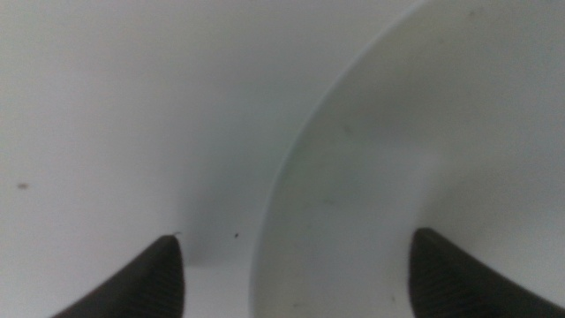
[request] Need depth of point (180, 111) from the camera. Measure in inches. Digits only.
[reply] 4.9
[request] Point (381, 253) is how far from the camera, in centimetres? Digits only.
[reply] 12.8
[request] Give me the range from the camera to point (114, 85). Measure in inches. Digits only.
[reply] 4.9
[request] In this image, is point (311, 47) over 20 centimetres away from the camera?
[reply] No
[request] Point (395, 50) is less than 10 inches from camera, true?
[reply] Yes
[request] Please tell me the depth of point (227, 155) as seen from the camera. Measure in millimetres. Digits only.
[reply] 126
